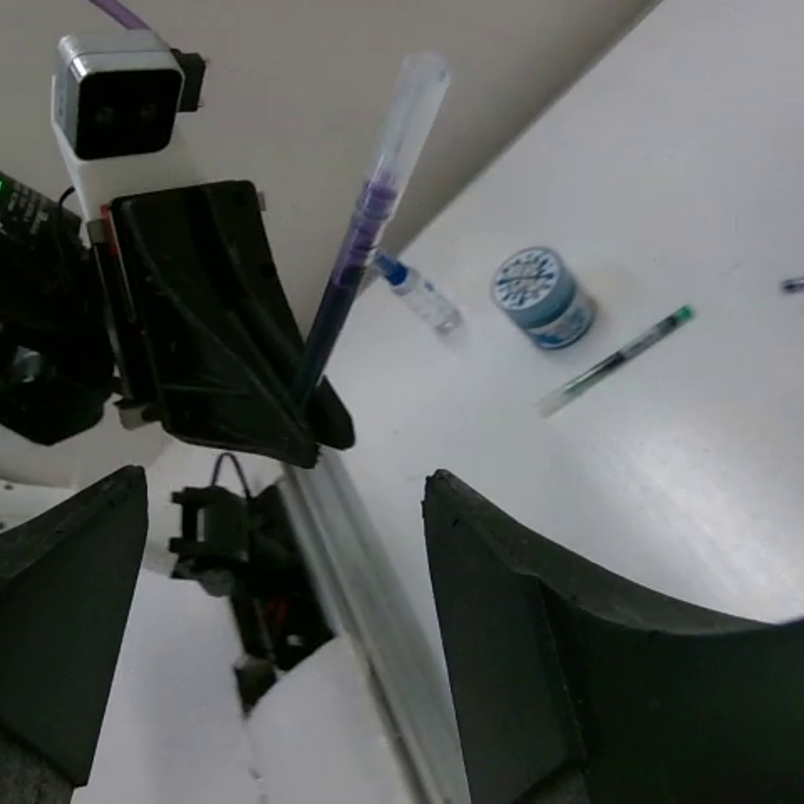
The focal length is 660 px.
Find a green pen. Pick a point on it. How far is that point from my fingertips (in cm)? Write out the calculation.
Where the fingertips would meet: pixel (283, 481), depth ≈ 14.9 cm
Green pen: pixel (565, 394), depth ≈ 56.1 cm
Forward = object depth − fingertip depth = 56.1 − 14.9 = 41.2 cm
Right of the fingertips ≈ 22.4 cm
Down from the fingertips ≈ -2.1 cm
Straight-line distance = √(forward² + right² + down²) = √(41.2² + 22.4² + (-2.1)²) = 46.9 cm
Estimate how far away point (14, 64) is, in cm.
58.7
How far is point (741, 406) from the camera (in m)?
0.46
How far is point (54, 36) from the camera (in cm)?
58.1
